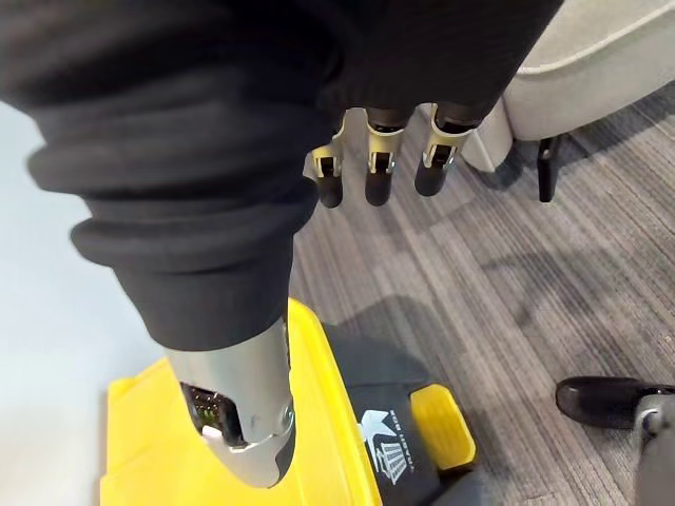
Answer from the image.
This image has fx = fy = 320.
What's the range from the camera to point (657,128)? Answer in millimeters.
500mm
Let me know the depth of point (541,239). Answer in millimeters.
544mm
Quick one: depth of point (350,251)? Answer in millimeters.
752mm
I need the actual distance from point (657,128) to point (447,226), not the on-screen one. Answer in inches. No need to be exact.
14in
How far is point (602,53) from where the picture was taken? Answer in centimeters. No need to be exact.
28cm
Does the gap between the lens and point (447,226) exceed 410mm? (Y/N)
Y
